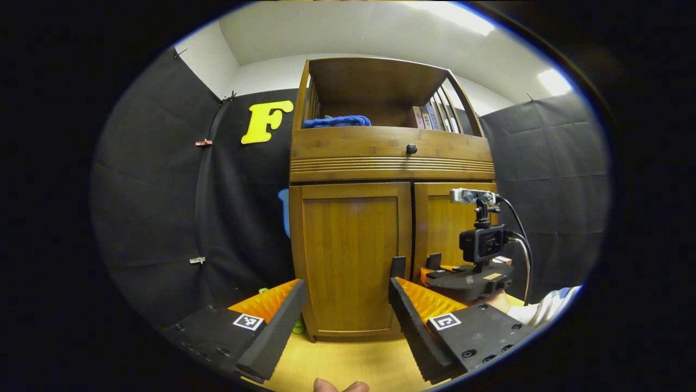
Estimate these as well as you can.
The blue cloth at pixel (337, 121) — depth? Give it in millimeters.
Approx. 456 millimeters.

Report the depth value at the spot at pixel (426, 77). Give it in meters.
Approx. 0.54 meters.

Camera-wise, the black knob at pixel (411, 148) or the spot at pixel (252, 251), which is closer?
The black knob at pixel (411, 148).

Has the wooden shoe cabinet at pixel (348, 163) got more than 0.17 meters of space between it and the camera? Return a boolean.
True

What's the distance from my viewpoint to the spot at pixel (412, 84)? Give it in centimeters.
Approx. 61 centimeters.

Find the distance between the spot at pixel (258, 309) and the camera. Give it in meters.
Approx. 0.08 meters.

